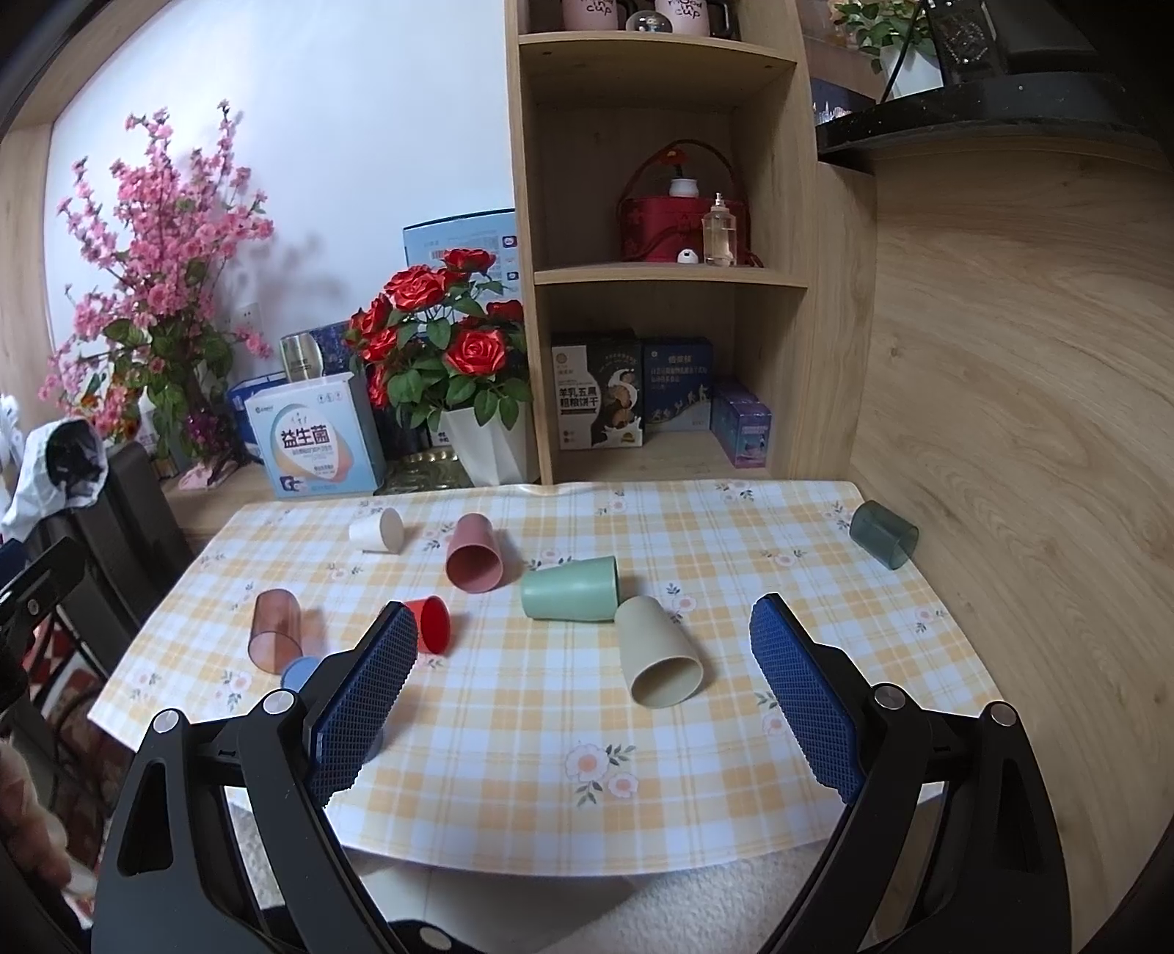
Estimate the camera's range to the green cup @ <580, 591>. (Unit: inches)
19.1 inches.
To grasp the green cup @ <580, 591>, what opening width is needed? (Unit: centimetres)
6.6 centimetres.
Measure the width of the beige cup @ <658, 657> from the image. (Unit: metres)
0.066 metres.
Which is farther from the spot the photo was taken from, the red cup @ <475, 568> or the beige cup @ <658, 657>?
The red cup.
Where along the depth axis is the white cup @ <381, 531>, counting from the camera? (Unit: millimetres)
610 millimetres.
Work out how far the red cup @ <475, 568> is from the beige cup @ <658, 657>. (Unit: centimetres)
30.3 centimetres.
